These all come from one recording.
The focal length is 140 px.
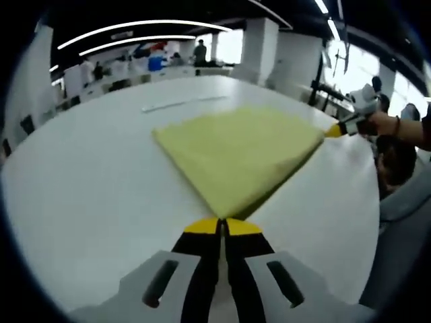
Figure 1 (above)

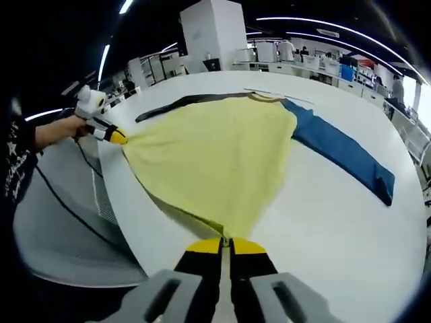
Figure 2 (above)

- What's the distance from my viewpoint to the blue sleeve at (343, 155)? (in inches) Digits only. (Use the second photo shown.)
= 7.5
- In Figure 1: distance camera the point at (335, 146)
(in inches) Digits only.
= 11.4
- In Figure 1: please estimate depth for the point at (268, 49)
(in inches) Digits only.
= 125.0
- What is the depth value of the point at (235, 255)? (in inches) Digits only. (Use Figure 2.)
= 3.1
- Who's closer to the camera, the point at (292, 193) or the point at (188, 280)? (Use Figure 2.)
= point at (188, 280)
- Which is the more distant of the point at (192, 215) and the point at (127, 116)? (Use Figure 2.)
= point at (127, 116)
